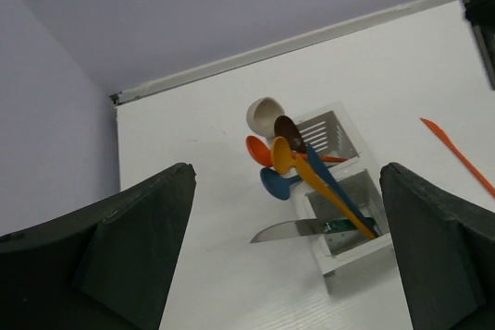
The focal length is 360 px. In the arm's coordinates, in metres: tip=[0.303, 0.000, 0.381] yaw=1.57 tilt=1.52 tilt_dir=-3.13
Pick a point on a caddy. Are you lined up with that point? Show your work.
Caddy: at (356, 254)
Going straight down, the gripper lands at: (330, 313)
Error right in the picture ≈ 0.034 m
Error up in the picture ≈ 0.035 m
Picture right, in the arm's axes = (cos(yaw), sin(yaw)) = (cos(1.57), sin(1.57)) = (0.001, 1.000)
Picture up, in the arm's axes = (-sin(yaw), cos(yaw)) = (-1.000, 0.001)
Move = error right × picture right + error up × picture up = 0.034 × (0.001, 1.000) + 0.035 × (-1.000, 0.001) = (-0.035, 0.034) m
New position = tip + move = (0.303, 0.000) + (-0.035, 0.034) = (0.268, 0.034) m
Length of the move = √((-0.035)² + 0.034²) = 0.049 m
Lined up (within 0.02 m)? 0.049 ≥ 0.02, so no
